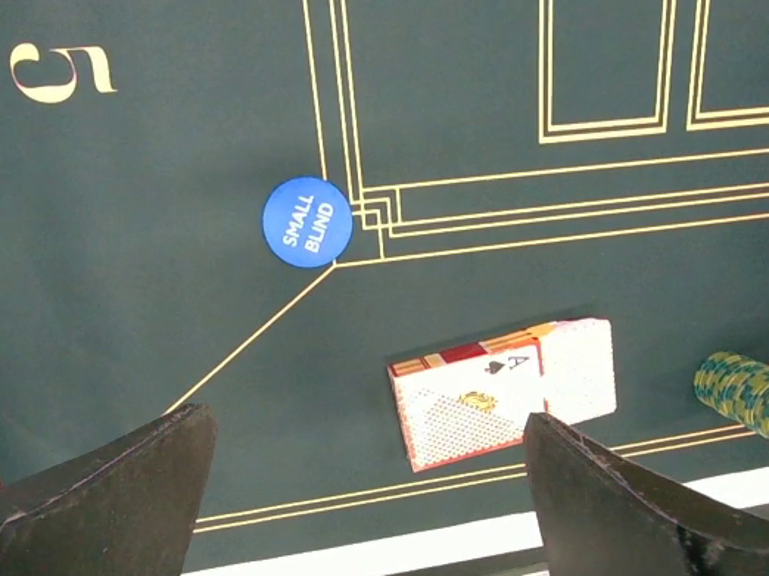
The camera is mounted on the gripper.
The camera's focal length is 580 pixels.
How far should the end effector advance along its axis to be level with the blue disc?
a. 4.1 centimeters b. 35.6 centimeters c. 17.3 centimeters d. 8.4 centimeters
c
How far is the blue disc displaced sideways from the gripper fingers?
a. 4.0 centimeters to the left b. 4.0 centimeters to the right
a
